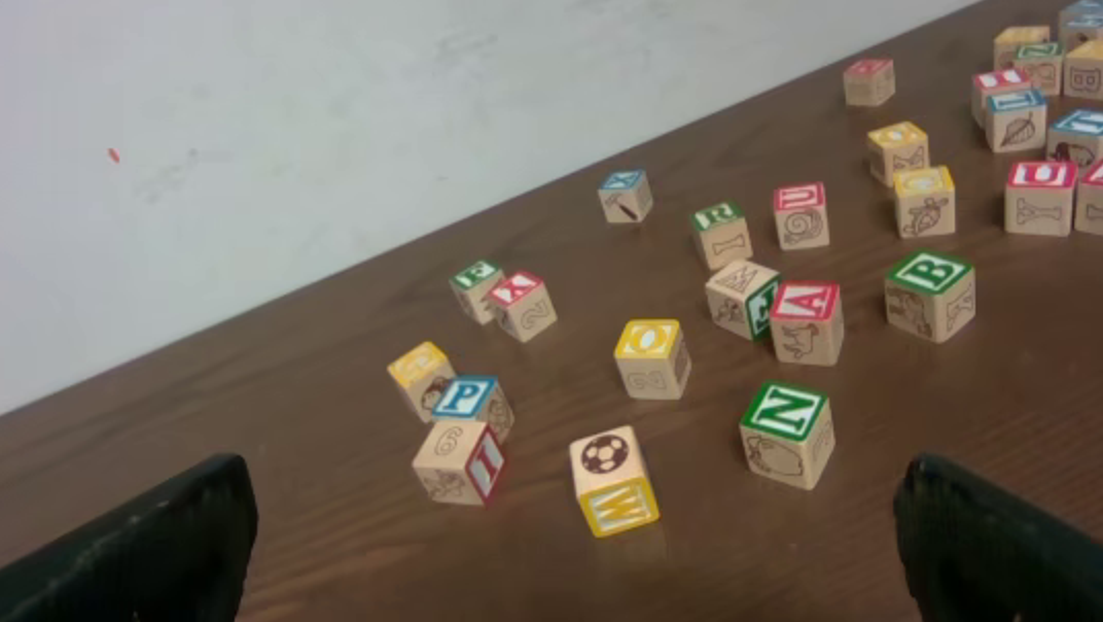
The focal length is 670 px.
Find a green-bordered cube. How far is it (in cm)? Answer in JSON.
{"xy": [785, 427], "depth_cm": 27.4}
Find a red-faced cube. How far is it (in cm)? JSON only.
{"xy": [1042, 182], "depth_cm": 35.5}
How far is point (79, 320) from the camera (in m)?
0.58
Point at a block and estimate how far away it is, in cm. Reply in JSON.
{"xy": [612, 480], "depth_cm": 27.7}
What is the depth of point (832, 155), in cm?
51.5
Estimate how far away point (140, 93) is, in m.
0.52
